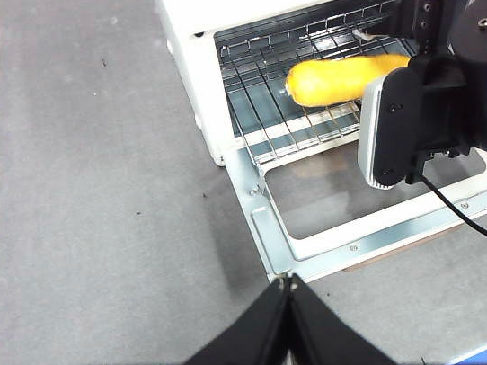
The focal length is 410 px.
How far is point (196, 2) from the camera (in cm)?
29.3
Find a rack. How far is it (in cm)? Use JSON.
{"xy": [263, 105], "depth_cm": 45.0}
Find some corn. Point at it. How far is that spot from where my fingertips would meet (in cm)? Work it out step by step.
Where the fingertips would meet: at (291, 302), depth ≈ 12.3 cm
Corn: at (340, 78), depth ≈ 39.0 cm
Ahead = object depth - fingertip depth = 39.0 - 12.3 = 26.7 cm
Right of the fingertips ≈ 4.9 cm
Down from the fingertips ≈ -15.0 cm
Total distance = √(ahead² + right² + down²) = √(26.7² + 4.9² + (-15.0)²) = 31.0 cm
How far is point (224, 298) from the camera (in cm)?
40.4
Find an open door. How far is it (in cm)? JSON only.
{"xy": [290, 241], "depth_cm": 38.5}
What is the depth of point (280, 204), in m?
0.452
